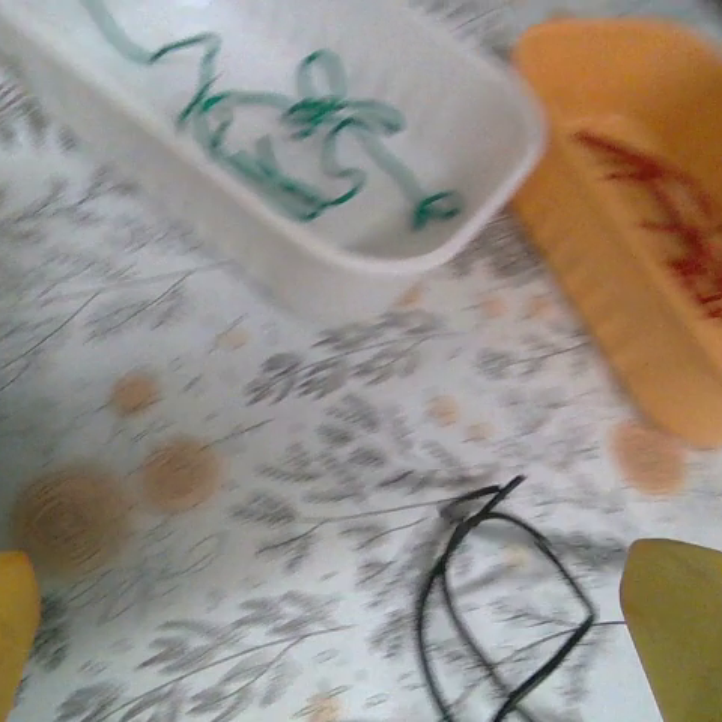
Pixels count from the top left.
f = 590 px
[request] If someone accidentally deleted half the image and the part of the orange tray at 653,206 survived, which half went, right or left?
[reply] left
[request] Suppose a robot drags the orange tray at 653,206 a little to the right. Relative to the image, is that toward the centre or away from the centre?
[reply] away from the centre
